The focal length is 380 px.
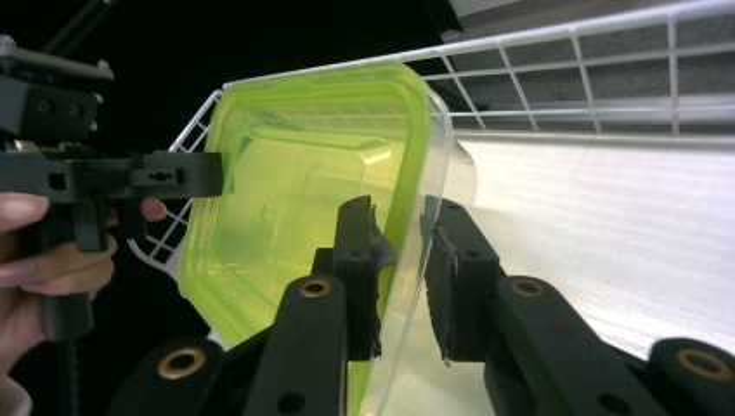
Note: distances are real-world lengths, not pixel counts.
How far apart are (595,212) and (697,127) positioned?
0.046m

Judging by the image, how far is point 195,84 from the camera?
1.097 metres

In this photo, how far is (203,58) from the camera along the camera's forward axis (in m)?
1.095

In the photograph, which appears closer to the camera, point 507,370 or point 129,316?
point 507,370

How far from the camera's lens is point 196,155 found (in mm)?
193

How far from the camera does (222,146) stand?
215 millimetres

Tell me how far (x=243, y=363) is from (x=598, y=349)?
53 mm

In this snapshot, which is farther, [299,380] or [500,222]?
[500,222]

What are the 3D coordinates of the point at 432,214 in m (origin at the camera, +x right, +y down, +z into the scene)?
(0.017, 0.001, 0.095)

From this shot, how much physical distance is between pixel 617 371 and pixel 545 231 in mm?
104

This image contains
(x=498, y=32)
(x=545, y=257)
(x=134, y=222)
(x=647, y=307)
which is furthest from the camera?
(x=498, y=32)

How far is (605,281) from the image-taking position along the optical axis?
0.124 m

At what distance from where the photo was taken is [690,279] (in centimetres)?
11.1

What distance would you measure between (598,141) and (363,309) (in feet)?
0.426

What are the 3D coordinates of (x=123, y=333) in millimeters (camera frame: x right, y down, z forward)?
(-714, 368, 1102)

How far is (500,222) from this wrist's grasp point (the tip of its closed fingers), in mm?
66

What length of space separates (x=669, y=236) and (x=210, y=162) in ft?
0.654

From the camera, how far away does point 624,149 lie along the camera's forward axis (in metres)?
0.143

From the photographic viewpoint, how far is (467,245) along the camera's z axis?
8.0 cm

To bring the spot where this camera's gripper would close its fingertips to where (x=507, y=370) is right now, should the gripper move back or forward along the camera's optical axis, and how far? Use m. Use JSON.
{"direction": "back", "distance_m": 0.047}

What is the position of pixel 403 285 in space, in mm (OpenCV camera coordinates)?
(9, 19, 94)

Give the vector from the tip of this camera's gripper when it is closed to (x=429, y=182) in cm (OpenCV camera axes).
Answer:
(0.7, -1.5, -1.8)

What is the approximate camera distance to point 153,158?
19.4 centimetres

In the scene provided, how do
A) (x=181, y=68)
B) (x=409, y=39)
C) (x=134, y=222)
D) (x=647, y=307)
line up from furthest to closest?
(x=409, y=39) → (x=181, y=68) → (x=134, y=222) → (x=647, y=307)

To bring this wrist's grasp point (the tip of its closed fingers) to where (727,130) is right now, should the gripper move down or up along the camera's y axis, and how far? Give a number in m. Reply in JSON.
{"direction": "up", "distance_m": 0.035}

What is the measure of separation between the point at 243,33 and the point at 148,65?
30.0cm

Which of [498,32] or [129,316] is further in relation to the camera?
[498,32]
